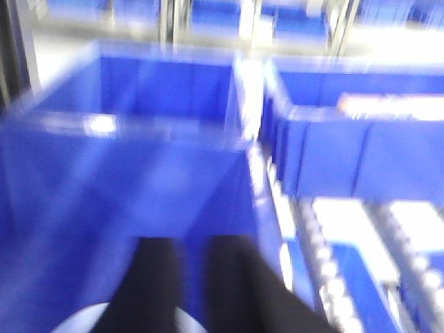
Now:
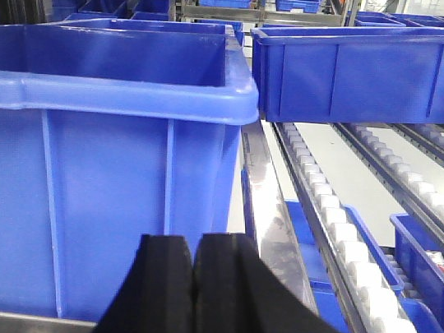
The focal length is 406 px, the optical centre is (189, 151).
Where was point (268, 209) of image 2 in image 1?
out of view
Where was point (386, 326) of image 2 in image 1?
out of view
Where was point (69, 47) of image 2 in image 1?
[58, 153]
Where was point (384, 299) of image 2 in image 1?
out of view
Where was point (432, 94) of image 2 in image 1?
out of view
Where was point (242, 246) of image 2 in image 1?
on the gripper
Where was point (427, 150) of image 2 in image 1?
out of view
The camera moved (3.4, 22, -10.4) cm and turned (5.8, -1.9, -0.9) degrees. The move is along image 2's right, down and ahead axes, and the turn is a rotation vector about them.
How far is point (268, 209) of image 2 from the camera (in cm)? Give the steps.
Same point in image 1: out of view, so can't triangulate
Estimated depth ≈ 40.8 cm
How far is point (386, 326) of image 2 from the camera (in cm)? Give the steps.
Same point in image 1: out of view, so can't triangulate
Estimated depth ≈ 29.9 cm
